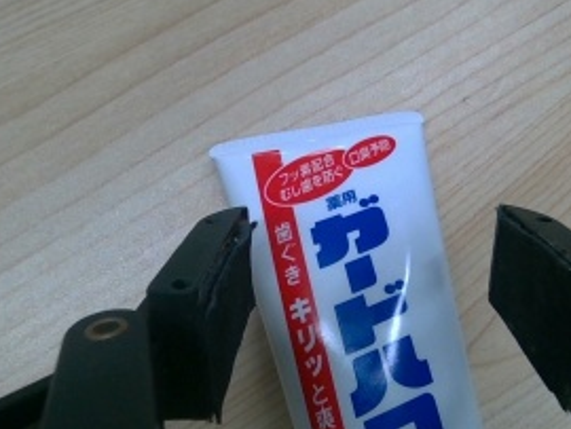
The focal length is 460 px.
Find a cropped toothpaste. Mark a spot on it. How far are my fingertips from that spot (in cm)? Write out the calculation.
Where the fingertips would meet: at (362, 244), depth ≈ 11.4 cm
Cropped toothpaste: at (330, 184), depth ≈ 12.1 cm
Forward = object depth − fingertip depth = 12.1 − 11.4 = 0.7 cm
Right of the fingertips ≈ -0.8 cm
Down from the fingertips ≈ -1.5 cm
Total distance = √(forward² + right² + down²) = √(0.7² + (-0.8)² + (-1.5)²) = 1.8 cm
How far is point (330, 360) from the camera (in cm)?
10.6
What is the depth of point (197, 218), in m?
0.132
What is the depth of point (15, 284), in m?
0.126
